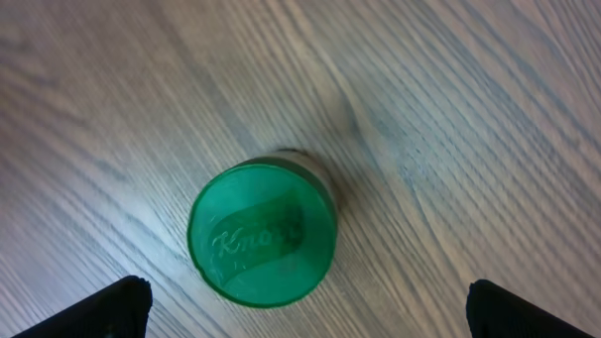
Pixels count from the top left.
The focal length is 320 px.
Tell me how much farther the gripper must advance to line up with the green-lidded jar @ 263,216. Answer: About 4.5 cm.
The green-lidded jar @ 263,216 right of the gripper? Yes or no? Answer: No.
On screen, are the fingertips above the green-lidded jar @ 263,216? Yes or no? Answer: No.
